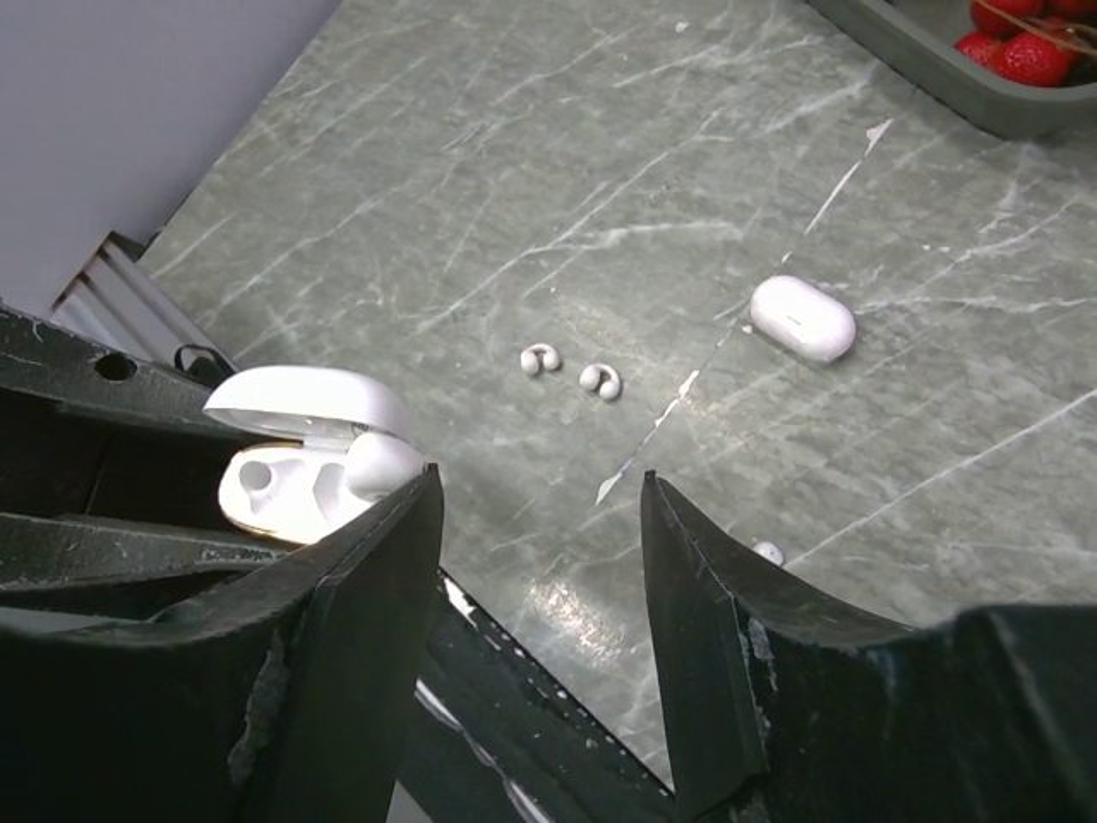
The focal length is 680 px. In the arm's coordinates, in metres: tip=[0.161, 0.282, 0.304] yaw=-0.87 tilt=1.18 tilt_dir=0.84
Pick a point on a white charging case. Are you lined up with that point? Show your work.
White charging case: at (345, 453)
Where the gripper would land if lowered straight down: (708, 564)
Gap right in the picture ≈ -0.048 m
Gap up in the picture ≈ 0.012 m
Picture right, in the arm's axes = (cos(yaw), sin(yaw)) = (cos(-0.87), sin(-0.87)) = (0.645, -0.764)
Picture up, in the arm's axes = (-sin(yaw), cos(yaw)) = (0.764, 0.645)
Move = gap right · picture right + gap up · picture up = -0.048 · (0.645, -0.764) + 0.012 · (0.764, 0.645) = (-0.022, 0.044) m
Goal = tip + move = (0.161, 0.282) + (-0.022, 0.044) = (0.139, 0.326) m
Distance to move = √((-0.022)² + 0.044²) = 0.049 m
Lined up (within 0.02 m)? 0.049 ≥ 0.02, so no
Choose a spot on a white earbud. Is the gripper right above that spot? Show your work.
White earbud: at (600, 378)
Where the gripper would land if lowered straight down: (708, 564)
Gap right in the picture ≈ -0.065 m
Gap up in the picture ≈ 0.126 m
Picture right, in the arm's axes = (cos(yaw), sin(yaw)) = (cos(-0.87), sin(-0.87)) = (0.645, -0.764)
Picture up, in the arm's axes = (-sin(yaw), cos(yaw)) = (0.764, 0.645)
Move = gap right · picture right + gap up · picture up = -0.065 · (0.645, -0.764) + 0.126 · (0.764, 0.645) = (0.054, 0.131) m
Goal = tip + move = (0.161, 0.282) + (0.054, 0.131) = (0.215, 0.413) m
Distance to move = √(0.054² + 0.131²) = 0.142 m
Lined up (within 0.02 m)? 0.142 ≥ 0.02, so no
